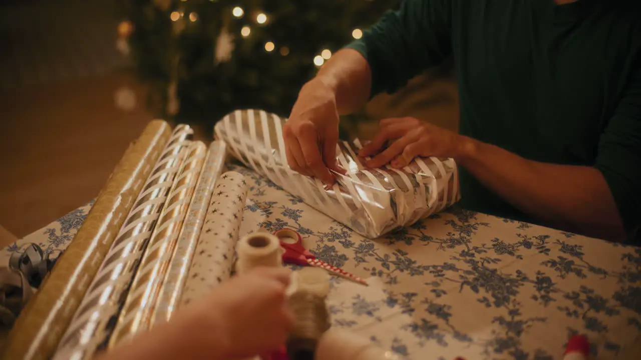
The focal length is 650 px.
(1) So how far away from us is the twine spool @ [306, 324] in this picture?
Solution: 31.7 inches.
(2) Width of the ribbon spool @ [258, 252] greater than 4 inches?
Solution: no
(3) Work out how far the ribbon spool @ [258, 252] is from the gold striped paper roll @ [158, 249].
Solution: Roughly 7.4 inches.
(4) Guess how far the ribbon spool @ [258, 252] is from the lens.
Solution: I'd say 32.0 inches.
